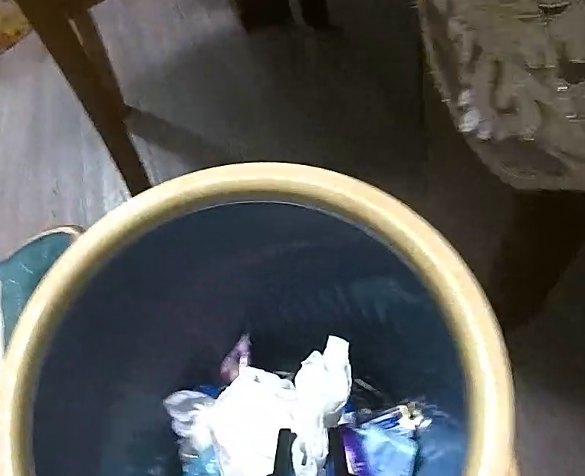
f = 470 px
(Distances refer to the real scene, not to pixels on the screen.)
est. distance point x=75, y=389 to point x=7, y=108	90 centimetres.
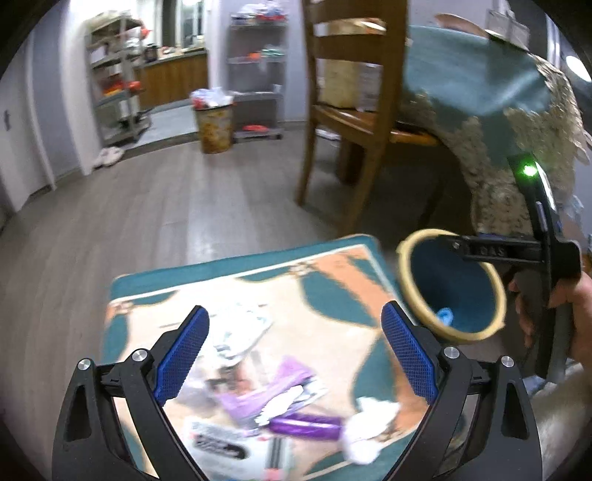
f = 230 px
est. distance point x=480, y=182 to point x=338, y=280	41 centimetres.
